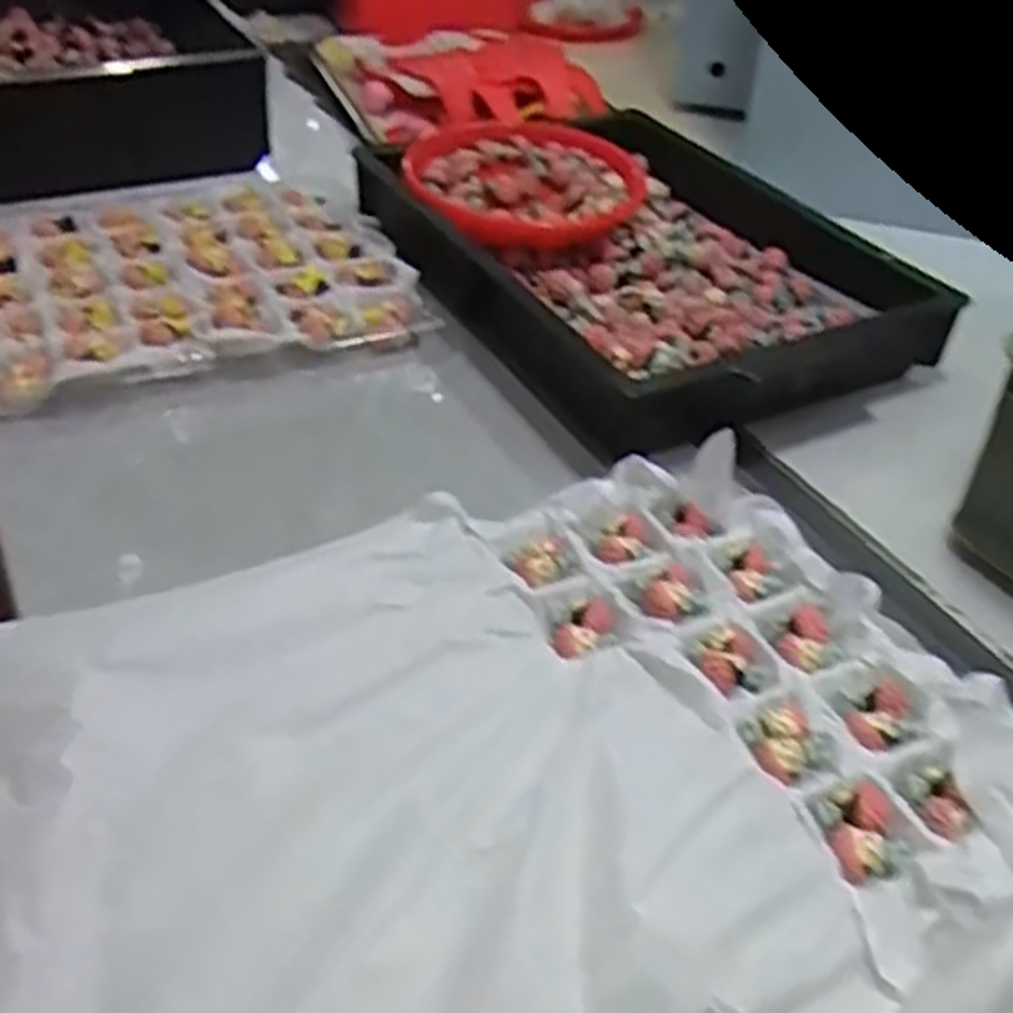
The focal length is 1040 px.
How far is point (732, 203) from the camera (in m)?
0.724
